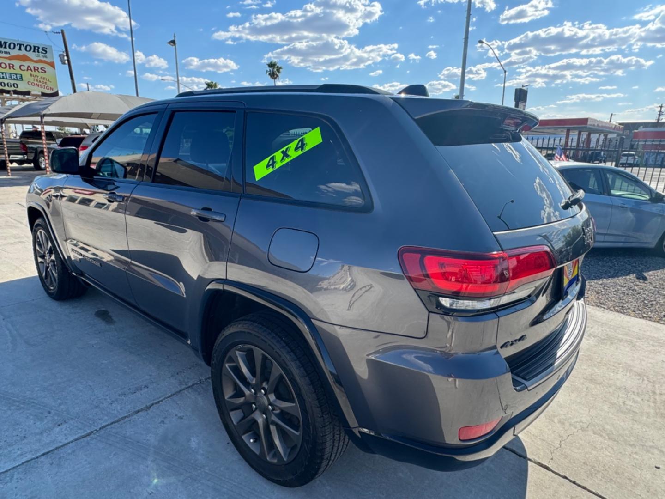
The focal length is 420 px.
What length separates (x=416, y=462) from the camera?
1694 millimetres

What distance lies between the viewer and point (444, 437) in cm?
160

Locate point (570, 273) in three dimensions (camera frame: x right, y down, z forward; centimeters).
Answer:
(114, 11, 202)

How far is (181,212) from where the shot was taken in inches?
94.3

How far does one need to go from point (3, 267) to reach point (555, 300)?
6210mm

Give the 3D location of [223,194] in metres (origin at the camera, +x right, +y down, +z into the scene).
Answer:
(-0.57, -0.29, 2.23)

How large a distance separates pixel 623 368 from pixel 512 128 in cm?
231

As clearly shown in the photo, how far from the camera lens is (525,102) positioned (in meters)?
8.21

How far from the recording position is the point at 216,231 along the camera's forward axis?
2.19 meters

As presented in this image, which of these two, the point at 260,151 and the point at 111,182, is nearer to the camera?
the point at 260,151

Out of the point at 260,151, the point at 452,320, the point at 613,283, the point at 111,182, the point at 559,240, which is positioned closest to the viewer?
the point at 452,320

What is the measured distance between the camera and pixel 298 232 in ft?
6.00

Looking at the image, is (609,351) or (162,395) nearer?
(162,395)

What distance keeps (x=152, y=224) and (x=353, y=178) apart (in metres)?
1.48

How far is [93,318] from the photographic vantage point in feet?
12.8

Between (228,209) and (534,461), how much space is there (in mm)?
2155

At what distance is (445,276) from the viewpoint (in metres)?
1.50

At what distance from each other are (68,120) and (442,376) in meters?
23.7

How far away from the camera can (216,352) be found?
224cm

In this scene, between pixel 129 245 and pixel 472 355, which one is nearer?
pixel 472 355

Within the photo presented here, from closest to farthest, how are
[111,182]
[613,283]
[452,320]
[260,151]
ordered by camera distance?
[452,320]
[260,151]
[111,182]
[613,283]

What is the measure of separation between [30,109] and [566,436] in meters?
19.4

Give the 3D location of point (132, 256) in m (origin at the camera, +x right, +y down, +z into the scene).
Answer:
(-1.35, 0.05, 2.85)
